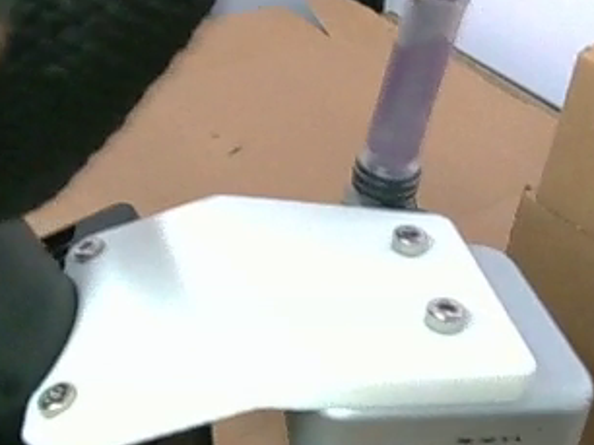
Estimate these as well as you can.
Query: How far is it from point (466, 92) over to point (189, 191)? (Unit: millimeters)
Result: Close to 246 mm.
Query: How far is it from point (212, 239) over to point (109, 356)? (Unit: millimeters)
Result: Close to 26 mm.
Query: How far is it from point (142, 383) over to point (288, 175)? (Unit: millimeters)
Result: Close to 407 mm.
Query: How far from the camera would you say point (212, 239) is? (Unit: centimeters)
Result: 12 cm from the camera.
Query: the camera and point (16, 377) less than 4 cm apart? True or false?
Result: False
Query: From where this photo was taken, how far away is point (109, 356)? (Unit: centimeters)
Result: It's 11 cm away.
